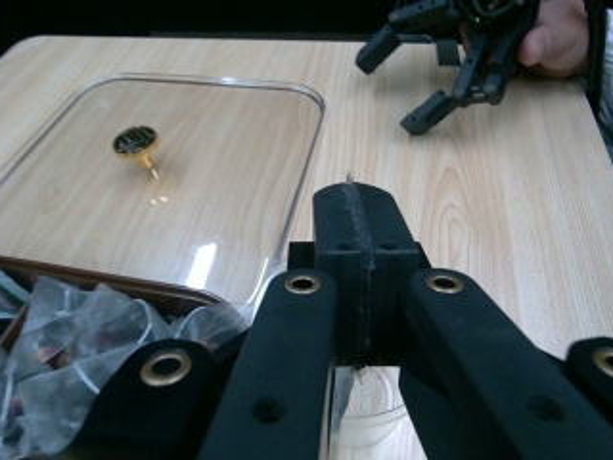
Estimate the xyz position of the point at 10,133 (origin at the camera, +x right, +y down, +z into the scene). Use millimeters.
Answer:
(-270, -88, 387)

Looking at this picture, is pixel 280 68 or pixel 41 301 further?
pixel 280 68

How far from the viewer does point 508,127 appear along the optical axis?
33.7 cm

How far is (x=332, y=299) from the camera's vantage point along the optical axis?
74 millimetres

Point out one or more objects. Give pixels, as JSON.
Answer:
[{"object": "cup", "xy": [370, 422]}]

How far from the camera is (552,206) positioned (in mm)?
283

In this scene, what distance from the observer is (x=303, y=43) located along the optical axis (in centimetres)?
44.4

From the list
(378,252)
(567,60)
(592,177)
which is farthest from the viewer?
(567,60)

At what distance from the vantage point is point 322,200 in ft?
0.384

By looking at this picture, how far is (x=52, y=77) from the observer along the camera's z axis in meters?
0.441

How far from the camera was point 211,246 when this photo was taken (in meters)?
0.288

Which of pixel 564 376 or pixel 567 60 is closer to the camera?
pixel 564 376

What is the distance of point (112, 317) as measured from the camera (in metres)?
0.180

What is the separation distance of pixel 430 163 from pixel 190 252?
7.45 inches

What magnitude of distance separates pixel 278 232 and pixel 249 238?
0.066ft

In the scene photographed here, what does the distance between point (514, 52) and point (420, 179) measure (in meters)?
0.114

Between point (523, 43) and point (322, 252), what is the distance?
0.965 feet

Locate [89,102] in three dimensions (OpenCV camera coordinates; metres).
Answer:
(-0.210, -0.123, 0.407)
